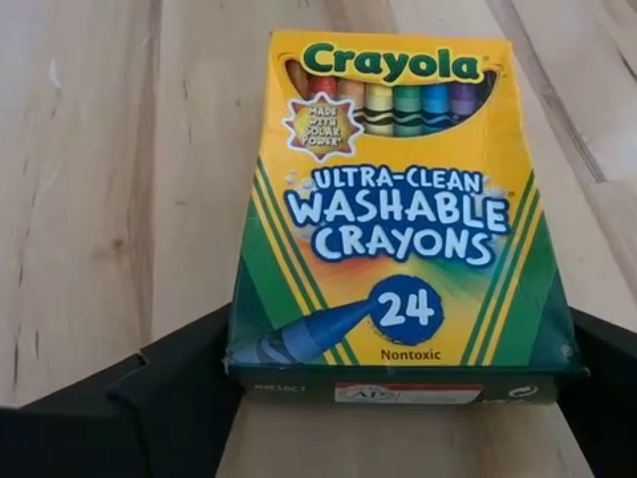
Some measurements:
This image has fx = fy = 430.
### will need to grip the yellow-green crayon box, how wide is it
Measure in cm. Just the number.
6.7

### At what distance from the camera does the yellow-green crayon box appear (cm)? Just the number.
8.6

